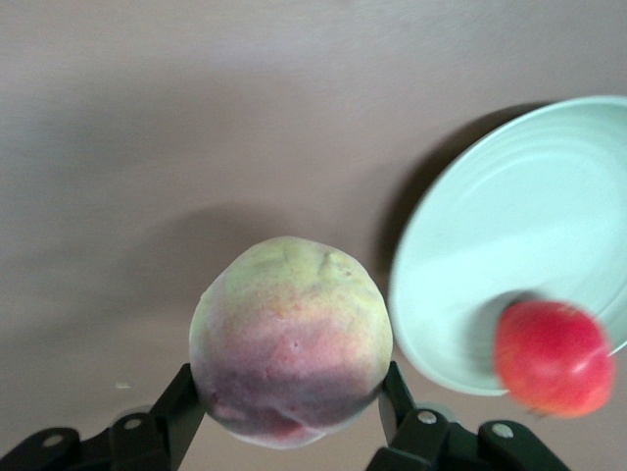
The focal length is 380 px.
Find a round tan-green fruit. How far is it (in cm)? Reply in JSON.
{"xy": [291, 339], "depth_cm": 12.7}
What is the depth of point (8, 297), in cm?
23.5
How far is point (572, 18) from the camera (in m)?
0.212
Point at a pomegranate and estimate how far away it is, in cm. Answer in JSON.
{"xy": [549, 358], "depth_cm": 24.0}
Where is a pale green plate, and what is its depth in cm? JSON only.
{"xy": [490, 266], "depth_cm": 26.9}
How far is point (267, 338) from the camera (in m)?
0.127
